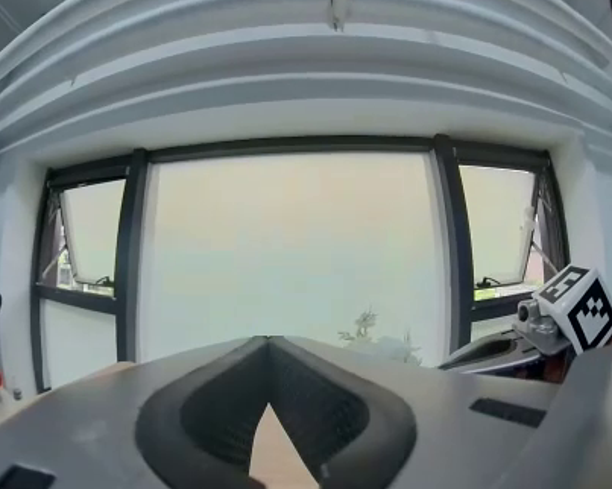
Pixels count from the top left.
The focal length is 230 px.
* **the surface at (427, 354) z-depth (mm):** 1052
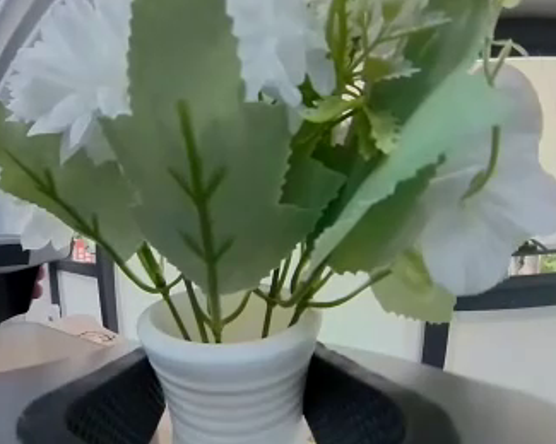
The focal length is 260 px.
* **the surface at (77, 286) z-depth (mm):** 1558
